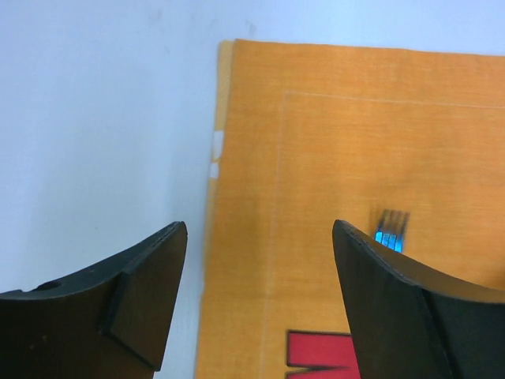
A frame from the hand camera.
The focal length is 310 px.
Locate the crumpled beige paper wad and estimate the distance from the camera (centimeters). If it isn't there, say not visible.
not visible
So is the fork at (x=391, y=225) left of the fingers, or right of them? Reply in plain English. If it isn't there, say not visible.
Right, judging by the image.
